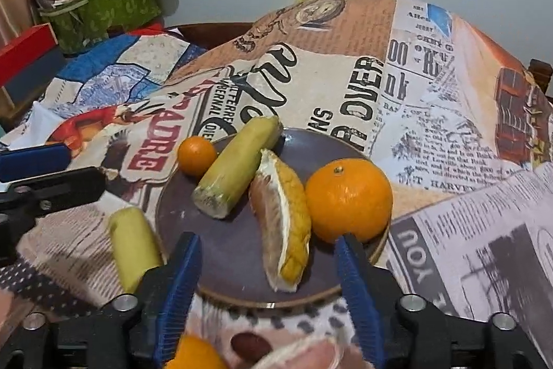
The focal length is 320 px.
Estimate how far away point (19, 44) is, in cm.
77.7
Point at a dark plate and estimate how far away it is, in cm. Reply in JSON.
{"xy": [223, 250], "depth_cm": 24.8}
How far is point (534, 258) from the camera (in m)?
0.203
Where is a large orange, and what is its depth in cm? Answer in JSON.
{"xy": [349, 200], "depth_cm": 21.1}
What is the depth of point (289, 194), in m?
0.217
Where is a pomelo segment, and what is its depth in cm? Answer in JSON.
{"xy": [283, 224], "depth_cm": 20.6}
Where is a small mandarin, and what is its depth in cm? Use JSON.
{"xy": [198, 155], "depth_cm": 28.4}
